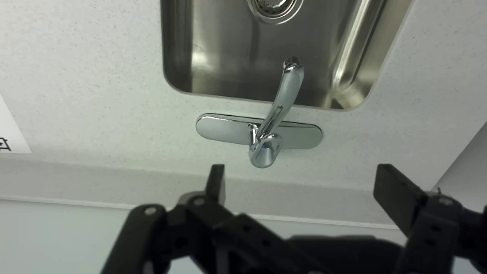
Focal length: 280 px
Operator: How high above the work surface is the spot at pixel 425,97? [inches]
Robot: around 0.0 in
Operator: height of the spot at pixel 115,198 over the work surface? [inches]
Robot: around 3.5 in
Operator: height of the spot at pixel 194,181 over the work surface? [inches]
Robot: around 0.9 in
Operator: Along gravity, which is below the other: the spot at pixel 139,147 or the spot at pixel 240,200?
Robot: the spot at pixel 139,147
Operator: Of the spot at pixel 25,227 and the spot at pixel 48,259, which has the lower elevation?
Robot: the spot at pixel 25,227
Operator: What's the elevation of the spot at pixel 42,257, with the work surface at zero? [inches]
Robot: around 8.1 in
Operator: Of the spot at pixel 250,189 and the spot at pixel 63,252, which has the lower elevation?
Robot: the spot at pixel 250,189
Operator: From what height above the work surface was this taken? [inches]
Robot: around 18.3 in
